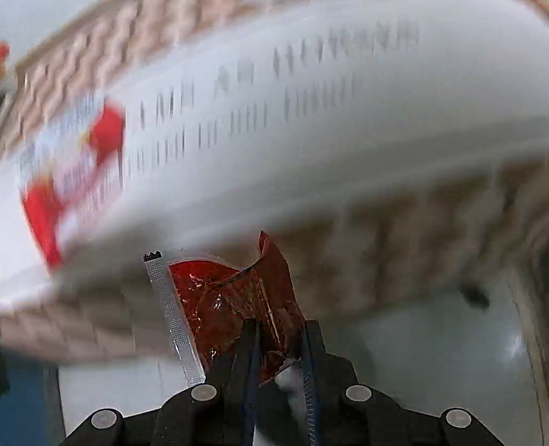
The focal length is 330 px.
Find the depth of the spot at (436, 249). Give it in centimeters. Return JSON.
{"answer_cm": 27.7}

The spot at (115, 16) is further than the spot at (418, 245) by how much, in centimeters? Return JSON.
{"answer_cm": 20.4}

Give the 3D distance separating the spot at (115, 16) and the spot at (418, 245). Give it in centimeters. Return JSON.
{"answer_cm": 61.7}

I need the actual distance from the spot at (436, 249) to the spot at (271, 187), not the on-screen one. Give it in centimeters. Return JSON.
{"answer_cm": 17.1}

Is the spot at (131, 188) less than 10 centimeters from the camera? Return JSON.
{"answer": false}

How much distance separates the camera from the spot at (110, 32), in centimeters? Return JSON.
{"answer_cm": 43.2}

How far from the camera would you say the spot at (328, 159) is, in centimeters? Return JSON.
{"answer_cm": 21.2}

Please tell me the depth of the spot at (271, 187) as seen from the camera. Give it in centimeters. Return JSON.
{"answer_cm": 21.4}

